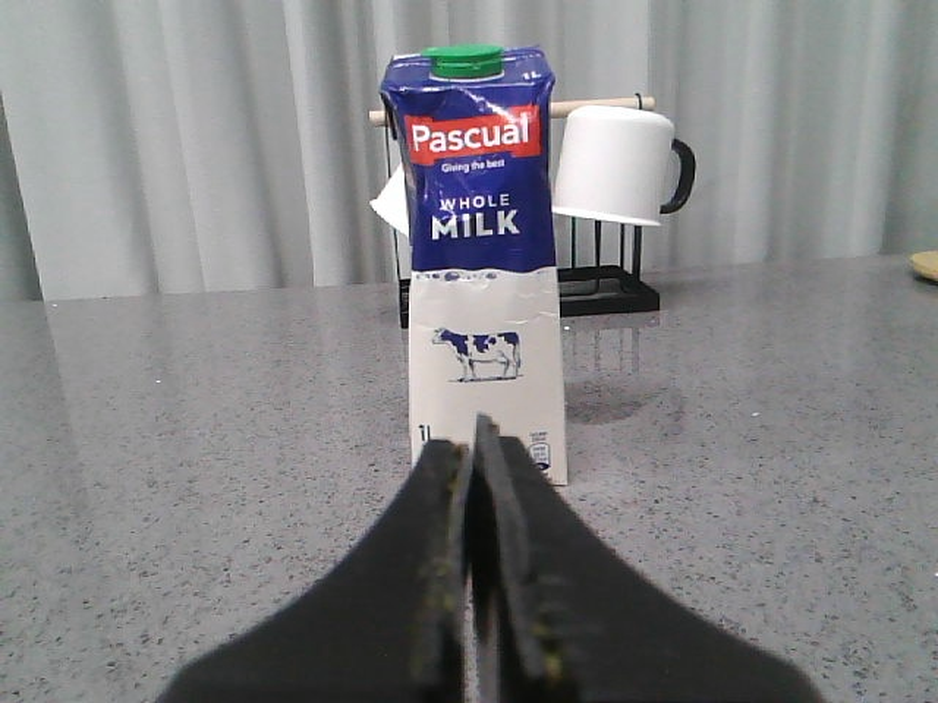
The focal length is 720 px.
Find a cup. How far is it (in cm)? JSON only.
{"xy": [617, 150], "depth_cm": 56.0}
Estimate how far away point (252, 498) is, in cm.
35.3
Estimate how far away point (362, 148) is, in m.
0.767
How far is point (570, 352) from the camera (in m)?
0.538
